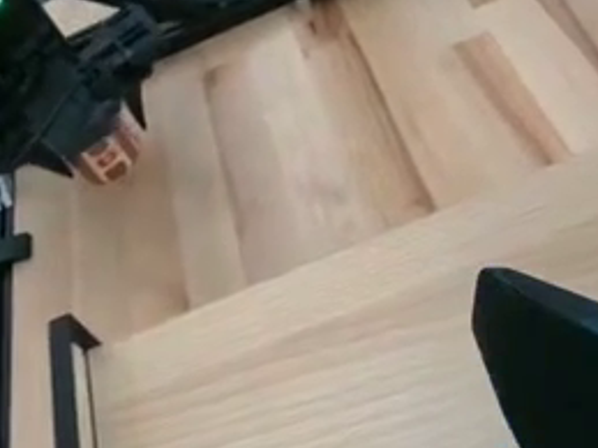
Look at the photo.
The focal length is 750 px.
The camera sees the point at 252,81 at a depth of 64.9 cm.
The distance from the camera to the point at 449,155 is 54.8 cm.
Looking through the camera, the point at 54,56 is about 49.6 cm away.
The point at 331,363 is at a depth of 32.6 cm.
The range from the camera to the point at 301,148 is 59.1 cm.
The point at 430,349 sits 31.8 cm from the camera.
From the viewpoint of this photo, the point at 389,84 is 60.2 cm away.
